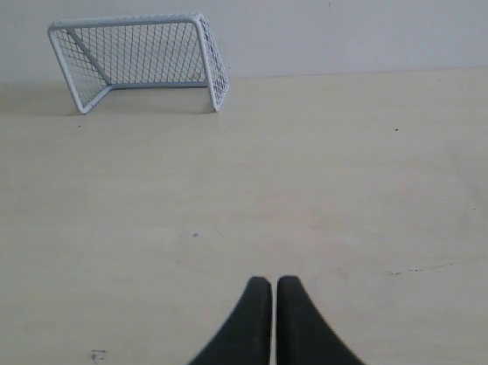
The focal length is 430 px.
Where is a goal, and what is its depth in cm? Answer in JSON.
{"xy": [109, 54], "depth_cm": 65.5}
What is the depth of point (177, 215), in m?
0.420
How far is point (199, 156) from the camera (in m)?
0.505
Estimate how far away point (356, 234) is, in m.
0.376
